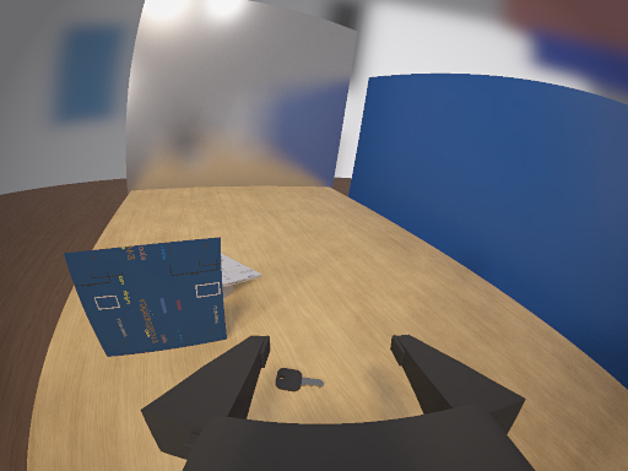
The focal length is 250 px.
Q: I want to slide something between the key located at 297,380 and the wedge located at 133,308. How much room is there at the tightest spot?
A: 6 cm
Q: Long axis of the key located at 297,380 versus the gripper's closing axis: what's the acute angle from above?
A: 4 deg
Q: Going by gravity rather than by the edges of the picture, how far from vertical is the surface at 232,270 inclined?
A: 74 deg
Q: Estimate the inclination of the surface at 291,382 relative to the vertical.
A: 89 deg
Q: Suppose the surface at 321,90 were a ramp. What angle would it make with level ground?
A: 90 deg
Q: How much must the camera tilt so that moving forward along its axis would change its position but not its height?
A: 24 deg
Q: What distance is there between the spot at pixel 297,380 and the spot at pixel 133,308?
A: 15 cm
